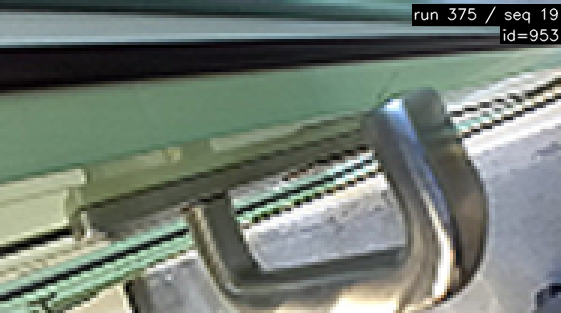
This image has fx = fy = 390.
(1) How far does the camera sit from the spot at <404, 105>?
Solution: 10.8 cm
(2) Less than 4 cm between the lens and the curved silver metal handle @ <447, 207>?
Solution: No
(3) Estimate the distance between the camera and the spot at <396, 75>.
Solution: 18.4 cm
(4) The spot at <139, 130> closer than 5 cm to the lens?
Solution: No
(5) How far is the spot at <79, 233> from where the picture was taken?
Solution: 15.0 cm
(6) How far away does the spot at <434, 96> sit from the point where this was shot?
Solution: 12.2 cm
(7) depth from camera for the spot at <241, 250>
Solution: 17.4 cm
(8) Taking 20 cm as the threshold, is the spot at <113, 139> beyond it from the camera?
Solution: No
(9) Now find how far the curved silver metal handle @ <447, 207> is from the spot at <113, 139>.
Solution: 9.7 cm
